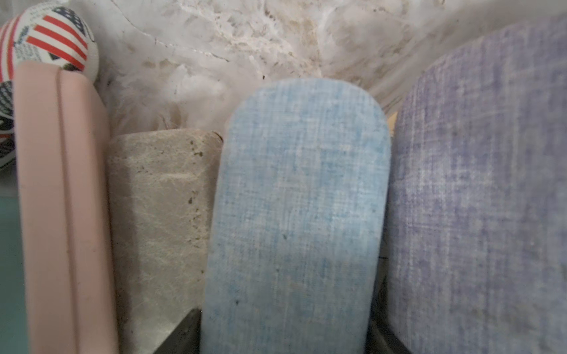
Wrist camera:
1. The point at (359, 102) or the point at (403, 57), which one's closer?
The point at (359, 102).
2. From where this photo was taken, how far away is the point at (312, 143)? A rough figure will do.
72mm.
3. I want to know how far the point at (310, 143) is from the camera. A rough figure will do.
72mm.
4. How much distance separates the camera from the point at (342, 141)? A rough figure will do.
71mm.
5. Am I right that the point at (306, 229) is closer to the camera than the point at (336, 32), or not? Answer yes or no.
Yes.
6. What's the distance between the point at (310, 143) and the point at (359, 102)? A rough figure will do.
19mm.
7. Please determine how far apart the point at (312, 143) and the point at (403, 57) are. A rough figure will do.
99mm.
